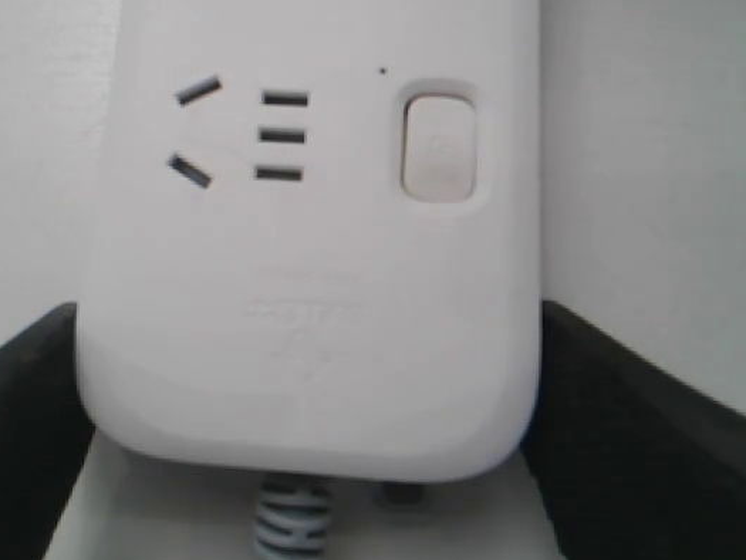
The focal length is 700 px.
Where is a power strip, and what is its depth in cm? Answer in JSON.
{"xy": [304, 299], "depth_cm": 10.3}
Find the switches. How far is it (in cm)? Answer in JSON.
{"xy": [438, 147], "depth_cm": 11.0}
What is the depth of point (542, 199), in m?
0.14
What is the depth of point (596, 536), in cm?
9.9
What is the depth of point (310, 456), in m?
0.10
